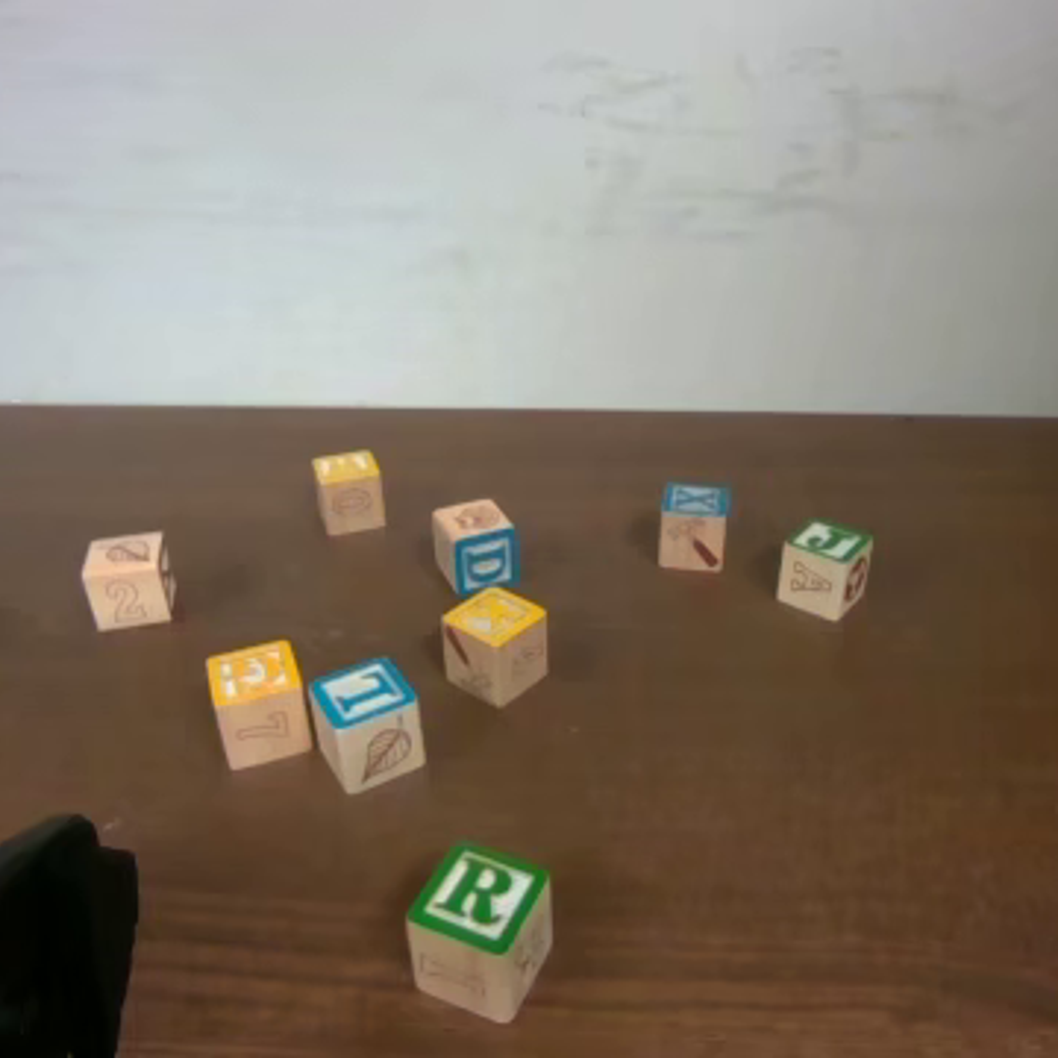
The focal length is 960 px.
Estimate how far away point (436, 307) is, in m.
0.59
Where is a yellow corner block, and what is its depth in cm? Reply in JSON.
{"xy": [248, 674], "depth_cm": 34.2}
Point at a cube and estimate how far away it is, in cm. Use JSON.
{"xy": [365, 706], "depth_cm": 32.8}
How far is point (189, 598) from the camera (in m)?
0.44
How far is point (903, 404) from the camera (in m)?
0.62
